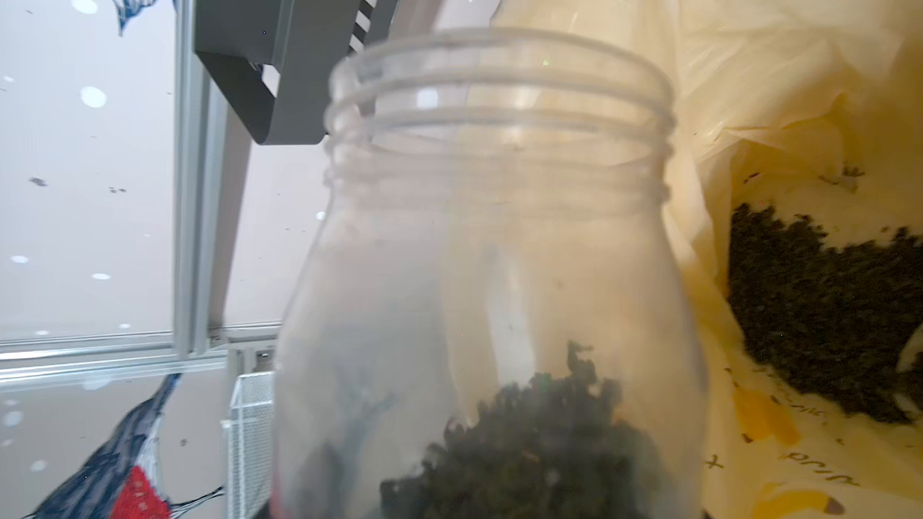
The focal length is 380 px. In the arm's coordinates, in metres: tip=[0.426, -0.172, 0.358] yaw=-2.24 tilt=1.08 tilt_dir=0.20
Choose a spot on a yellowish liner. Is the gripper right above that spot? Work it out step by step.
Yellowish liner: pixel (802, 93)
Going straight down, the gripper lands at: (466, 460)
Gap right in the image ≈ 0.021 m
Gap up in the image ≈ 0.163 m
Image right, in the arm's axes = (cos(yaw), sin(yaw)) = (cos(-2.24), sin(-2.24)) = (-0.620, -0.784)
Image up, in the arm's axes = (-sin(yaw), cos(yaw)) = (0.784, -0.620)
Move = gap right × image right + gap up × image up = 0.021 × (-0.620, -0.784) + 0.163 × (0.784, -0.620) = (0.115, -0.118) m
Target = tip + move = (0.426, -0.172) + (0.115, -0.118) = (0.541, -0.290) m
Distance to move = √(0.115² + (-0.118)²) = 0.165 m
Lined up (within 0.02 m)? 0.165 ≥ 0.02, so no
